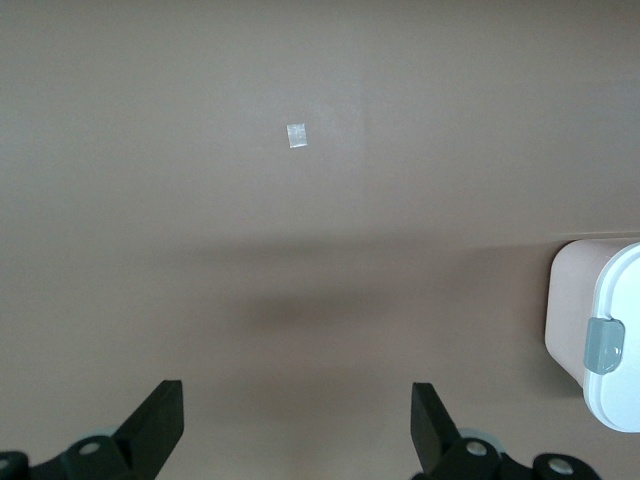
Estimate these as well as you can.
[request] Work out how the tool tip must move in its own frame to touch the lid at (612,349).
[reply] Right by 342 mm, down by 83 mm and forward by 271 mm.
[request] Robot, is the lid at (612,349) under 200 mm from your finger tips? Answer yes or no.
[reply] No.
